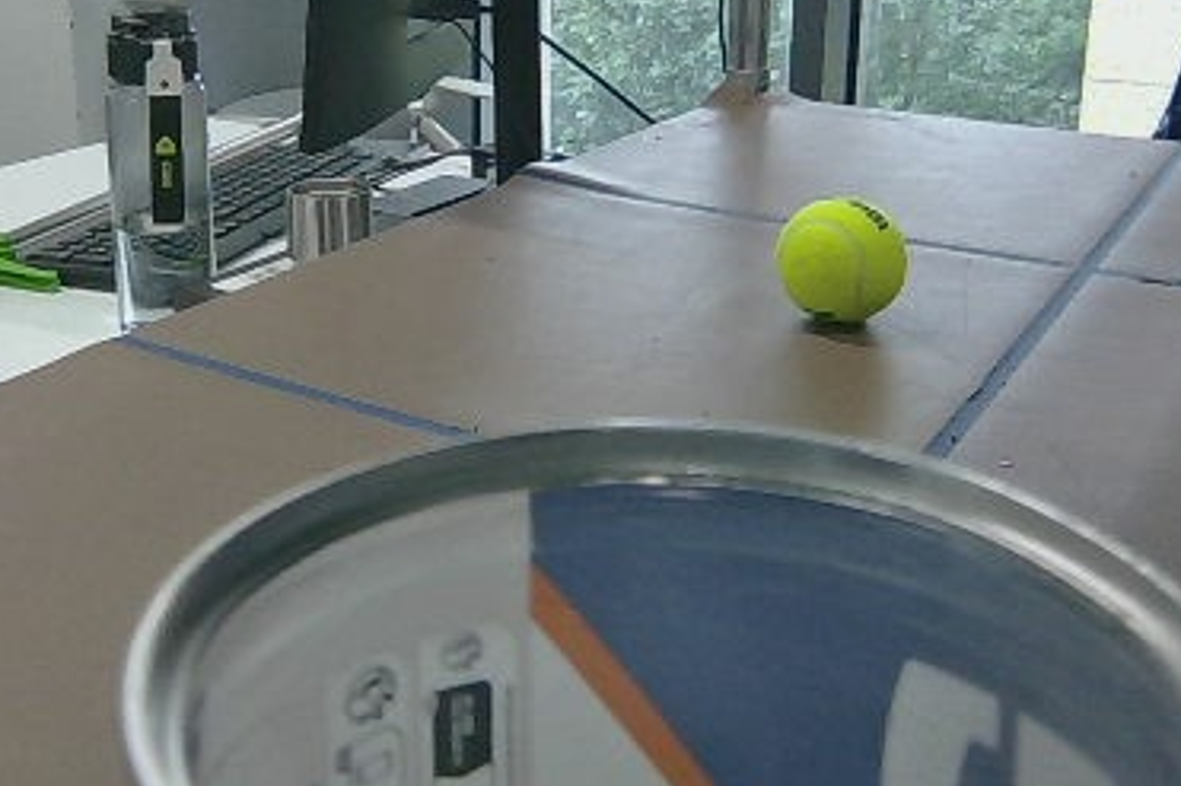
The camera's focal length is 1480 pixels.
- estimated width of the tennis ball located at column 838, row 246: 6 cm.
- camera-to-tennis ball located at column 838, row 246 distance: 76 cm.
